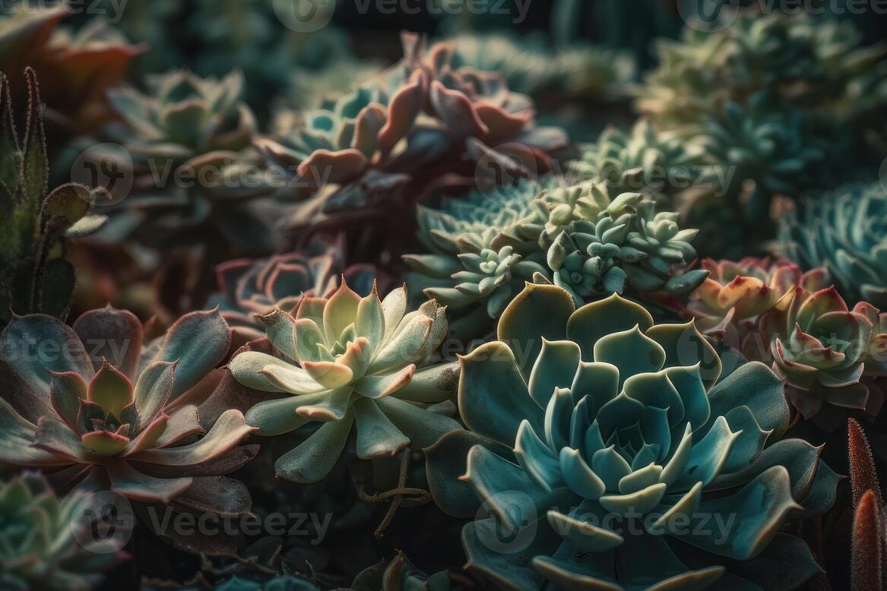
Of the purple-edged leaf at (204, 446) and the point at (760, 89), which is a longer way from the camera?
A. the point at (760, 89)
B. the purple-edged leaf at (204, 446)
A
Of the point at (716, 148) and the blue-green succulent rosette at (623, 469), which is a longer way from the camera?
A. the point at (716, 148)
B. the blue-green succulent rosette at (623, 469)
A
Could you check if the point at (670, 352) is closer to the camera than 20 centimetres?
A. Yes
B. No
B
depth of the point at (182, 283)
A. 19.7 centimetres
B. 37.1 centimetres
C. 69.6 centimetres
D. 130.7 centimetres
C
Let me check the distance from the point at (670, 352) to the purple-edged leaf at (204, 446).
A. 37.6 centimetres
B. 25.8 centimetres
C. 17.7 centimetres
C
